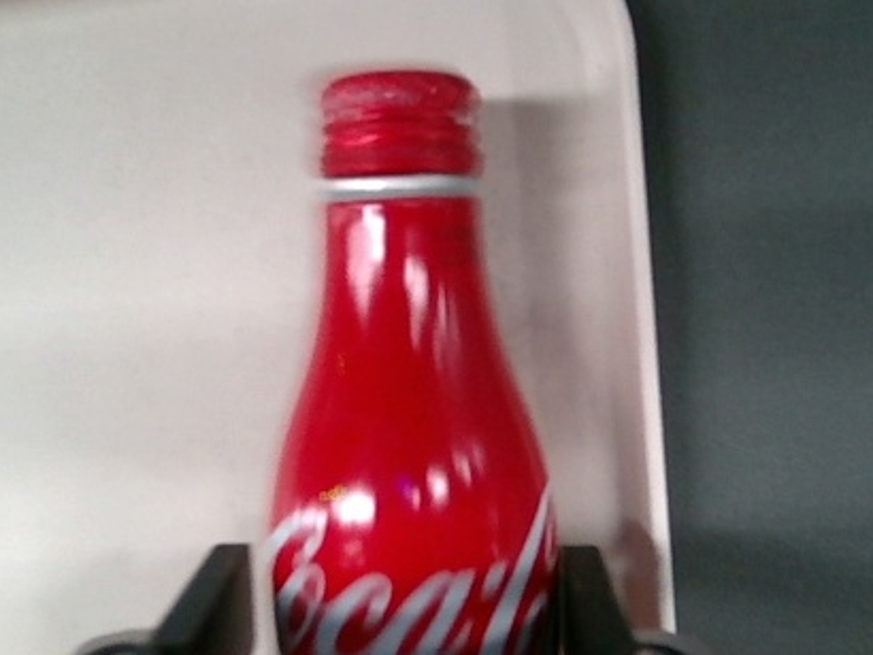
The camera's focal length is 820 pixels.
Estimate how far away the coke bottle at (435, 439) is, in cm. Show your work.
Real span ≈ 4.0 cm
Edges: (286, 443), (535, 438)
Apparent span = √((535 - 286)² + (443 - 438)²) = 249 px
Distance from the camera = focal length × real span / apparent span = 820 × 4.0 / 249 = 13.2 cm
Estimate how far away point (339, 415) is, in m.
0.127
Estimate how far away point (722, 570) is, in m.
0.169
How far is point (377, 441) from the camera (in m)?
0.123
